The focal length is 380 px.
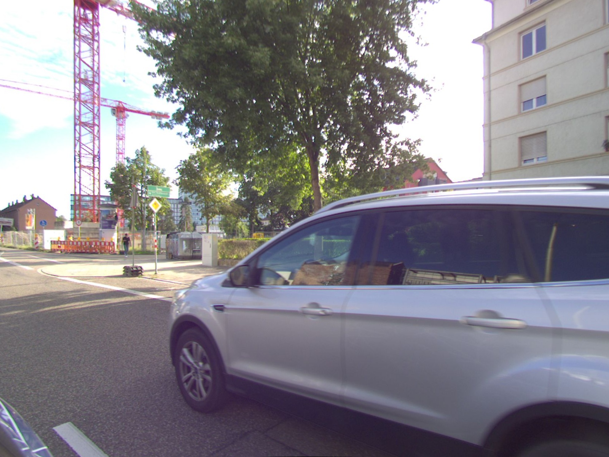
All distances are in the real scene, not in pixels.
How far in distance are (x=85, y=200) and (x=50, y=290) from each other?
35.2 meters

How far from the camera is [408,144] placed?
10732mm

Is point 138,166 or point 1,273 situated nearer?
point 1,273

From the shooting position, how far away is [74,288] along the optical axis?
34.0 feet

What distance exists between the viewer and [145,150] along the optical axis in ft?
117

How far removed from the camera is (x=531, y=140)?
841 inches

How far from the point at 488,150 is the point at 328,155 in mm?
16248

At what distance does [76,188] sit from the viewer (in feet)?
135

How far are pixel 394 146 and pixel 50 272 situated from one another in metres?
13.7

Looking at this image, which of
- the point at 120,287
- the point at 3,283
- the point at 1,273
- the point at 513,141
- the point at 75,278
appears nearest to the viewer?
the point at 120,287

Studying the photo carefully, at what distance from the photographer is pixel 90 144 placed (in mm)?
42000

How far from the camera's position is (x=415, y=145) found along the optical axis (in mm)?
10575

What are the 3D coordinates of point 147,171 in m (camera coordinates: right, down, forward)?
(-14.58, -5.13, 35.50)

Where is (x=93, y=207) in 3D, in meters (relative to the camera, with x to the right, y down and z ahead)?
(-22.67, -2.21, 41.18)

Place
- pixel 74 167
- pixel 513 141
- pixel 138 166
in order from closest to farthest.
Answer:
pixel 513 141 → pixel 138 166 → pixel 74 167

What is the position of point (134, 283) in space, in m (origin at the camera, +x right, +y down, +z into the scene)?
(-5.02, 1.60, 11.35)

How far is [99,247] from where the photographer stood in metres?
38.5

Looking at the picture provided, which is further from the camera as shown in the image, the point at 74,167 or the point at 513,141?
the point at 74,167

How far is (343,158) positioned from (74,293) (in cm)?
814

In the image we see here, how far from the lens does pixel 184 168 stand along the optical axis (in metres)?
26.9

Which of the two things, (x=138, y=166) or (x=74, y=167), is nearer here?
(x=138, y=166)

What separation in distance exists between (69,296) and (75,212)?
38.0m

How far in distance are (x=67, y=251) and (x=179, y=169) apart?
14792mm
